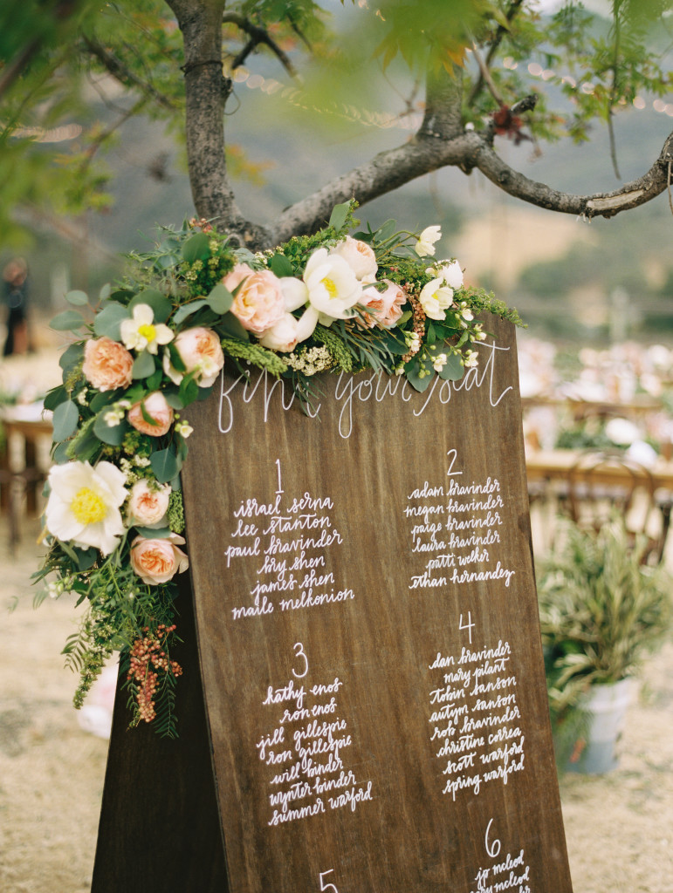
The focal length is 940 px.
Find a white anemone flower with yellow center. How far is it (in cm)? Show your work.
Position in the image: (86, 505)
Opposite edges: (78, 461), (103, 554)
Span in pixels = sqrt((103 - 78)**2 + (554 - 461)**2) = 96 px
Physical span ~ 13.1 cm
Distance from the camera = focal length * physical span / span in pixels = 940 * 13.1 / 96 = 128.3 cm
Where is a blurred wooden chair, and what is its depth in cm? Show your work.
Position in the image: (619, 494)
Opposite edges: (574, 462), (665, 537)
Span in pixels = sqrt((665 - 574)**2 + (537 - 462)**2) = 118 px
Physical span ~ 47.1 cm
Distance from the camera = focal length * physical span / span in pixels = 940 * 47.1 / 118 = 375.2 cm
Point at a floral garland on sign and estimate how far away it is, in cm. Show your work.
Position in the image: (181, 367)
Opposite edges: (37, 599), (391, 221)
Span in pixels = sqrt((391 - 37)**2 + (599 - 221)**2) = 518 px
Physical span ~ 73.8 cm
Distance from the camera = focal length * physical span / span in pixels = 940 * 73.8 / 518 = 133.9 cm
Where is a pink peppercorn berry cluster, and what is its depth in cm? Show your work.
Position in the image: (143, 670)
Opposite edges: (142, 719), (160, 623)
Span in pixels = sqrt((160 - 142)**2 + (719 - 623)**2) = 98 px
Physical span ~ 14.1 cm
Distance from the camera = focal length * physical span / span in pixels = 940 * 14.1 / 98 = 135.2 cm
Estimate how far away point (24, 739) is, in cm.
269.3
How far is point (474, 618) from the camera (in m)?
1.582
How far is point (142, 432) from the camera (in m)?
1.307
